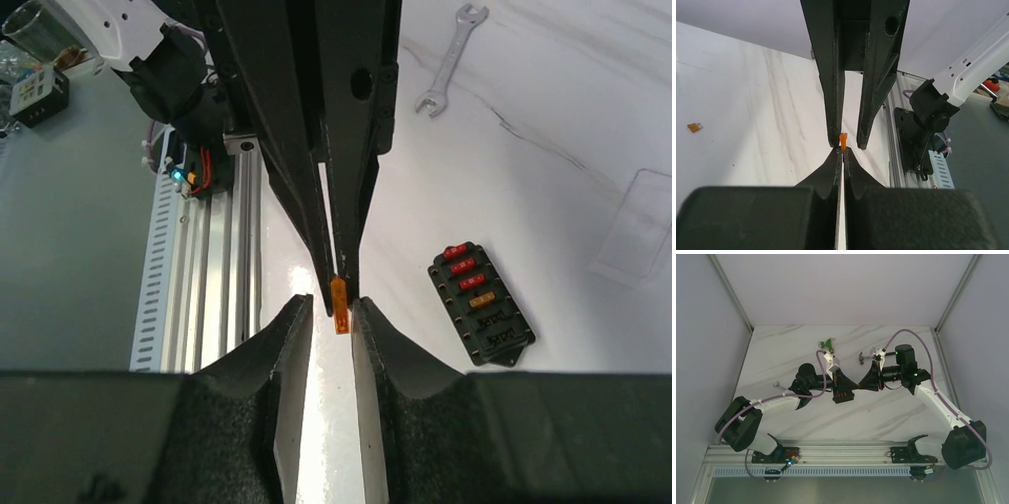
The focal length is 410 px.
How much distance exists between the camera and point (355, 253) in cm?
15.3

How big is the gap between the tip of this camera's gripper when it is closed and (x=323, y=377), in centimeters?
24.4

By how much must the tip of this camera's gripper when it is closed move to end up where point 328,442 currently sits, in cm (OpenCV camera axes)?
(-0.4, 14.1, 19.9)

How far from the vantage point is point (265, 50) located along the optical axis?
12.9cm

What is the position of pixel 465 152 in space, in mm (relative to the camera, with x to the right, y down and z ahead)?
(130, -105, 423)

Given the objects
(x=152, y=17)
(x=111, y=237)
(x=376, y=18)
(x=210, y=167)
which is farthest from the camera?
(x=111, y=237)

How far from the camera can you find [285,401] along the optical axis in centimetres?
8.1

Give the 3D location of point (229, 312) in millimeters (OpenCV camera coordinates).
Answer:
(-115, 61, 434)

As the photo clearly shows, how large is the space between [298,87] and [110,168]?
0.59 metres

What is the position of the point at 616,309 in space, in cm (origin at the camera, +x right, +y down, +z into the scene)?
(21.6, 4.2, 31.7)

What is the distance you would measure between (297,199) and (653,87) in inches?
16.27

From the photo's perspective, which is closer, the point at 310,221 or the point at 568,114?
the point at 310,221

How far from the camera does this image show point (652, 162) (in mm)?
354

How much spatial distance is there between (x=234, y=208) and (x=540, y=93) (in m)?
0.36

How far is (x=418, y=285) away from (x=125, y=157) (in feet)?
1.63

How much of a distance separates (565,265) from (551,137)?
5.32 inches

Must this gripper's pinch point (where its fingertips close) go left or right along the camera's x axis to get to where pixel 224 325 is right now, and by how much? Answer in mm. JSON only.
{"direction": "left", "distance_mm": 113}

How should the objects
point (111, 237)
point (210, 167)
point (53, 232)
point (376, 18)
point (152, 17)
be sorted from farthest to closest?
point (53, 232) → point (111, 237) → point (210, 167) → point (152, 17) → point (376, 18)

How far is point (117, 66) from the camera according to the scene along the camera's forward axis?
0.40 meters

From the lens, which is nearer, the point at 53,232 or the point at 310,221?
the point at 310,221

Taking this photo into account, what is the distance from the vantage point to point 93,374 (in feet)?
0.11

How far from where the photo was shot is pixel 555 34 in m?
0.45

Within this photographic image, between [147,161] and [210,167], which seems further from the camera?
[147,161]

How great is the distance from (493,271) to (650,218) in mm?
135

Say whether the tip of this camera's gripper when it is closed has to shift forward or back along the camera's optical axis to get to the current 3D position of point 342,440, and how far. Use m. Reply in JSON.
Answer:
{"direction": "forward", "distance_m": 0.196}

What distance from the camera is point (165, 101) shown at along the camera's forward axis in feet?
1.48

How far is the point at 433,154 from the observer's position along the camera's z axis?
43.5cm
